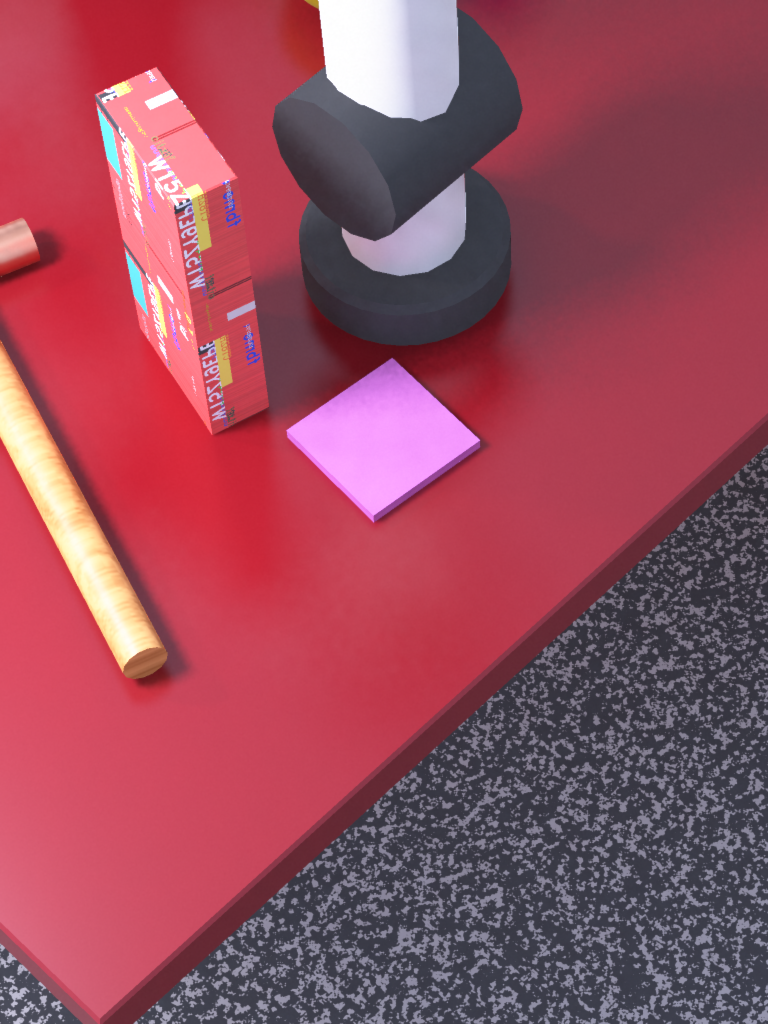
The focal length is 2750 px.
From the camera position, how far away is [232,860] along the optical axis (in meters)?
1.355

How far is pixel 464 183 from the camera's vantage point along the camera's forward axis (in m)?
1.506

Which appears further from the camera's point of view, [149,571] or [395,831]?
[395,831]

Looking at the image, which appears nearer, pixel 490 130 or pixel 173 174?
pixel 173 174

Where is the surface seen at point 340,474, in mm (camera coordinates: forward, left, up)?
(1475, 23, 20)

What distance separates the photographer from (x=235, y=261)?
1.399 m

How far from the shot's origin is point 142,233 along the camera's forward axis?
4.696ft

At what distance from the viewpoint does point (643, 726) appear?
2.179m

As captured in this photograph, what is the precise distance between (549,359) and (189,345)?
20.6cm

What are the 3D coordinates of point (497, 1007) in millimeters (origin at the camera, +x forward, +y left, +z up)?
(2050, -85, -370)

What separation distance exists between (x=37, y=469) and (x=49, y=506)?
0.080 feet

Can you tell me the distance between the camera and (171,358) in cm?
150.6

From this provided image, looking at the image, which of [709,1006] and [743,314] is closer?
[743,314]

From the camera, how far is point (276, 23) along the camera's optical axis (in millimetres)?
1673

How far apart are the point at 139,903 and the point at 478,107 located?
1.460 ft

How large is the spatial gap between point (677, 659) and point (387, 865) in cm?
29.4

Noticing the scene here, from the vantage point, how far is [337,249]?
1526 mm
